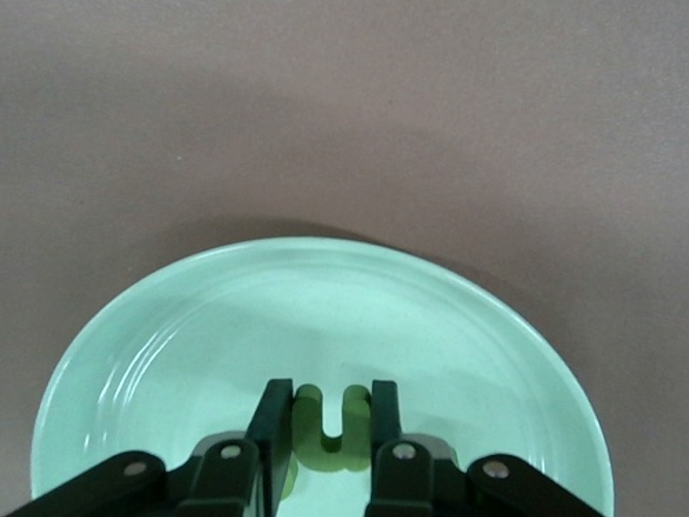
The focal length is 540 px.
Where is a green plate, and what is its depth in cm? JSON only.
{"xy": [171, 367], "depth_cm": 19.2}
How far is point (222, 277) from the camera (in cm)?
17.3
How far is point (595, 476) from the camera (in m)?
0.17
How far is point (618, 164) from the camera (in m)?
0.17
